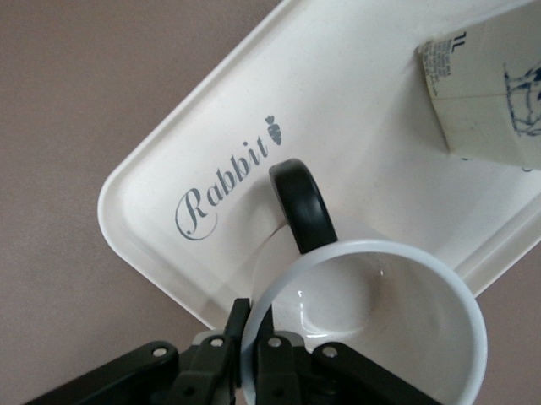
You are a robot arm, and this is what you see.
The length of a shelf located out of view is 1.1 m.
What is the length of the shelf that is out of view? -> The shelf is 1.1 m long.
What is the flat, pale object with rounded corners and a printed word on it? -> It is a tray.
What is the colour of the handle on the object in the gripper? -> Black.
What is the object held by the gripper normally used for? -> It is normally used for drinking beverages.
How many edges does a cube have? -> Twelve edges.
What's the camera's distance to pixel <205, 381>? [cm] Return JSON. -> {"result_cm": 9}
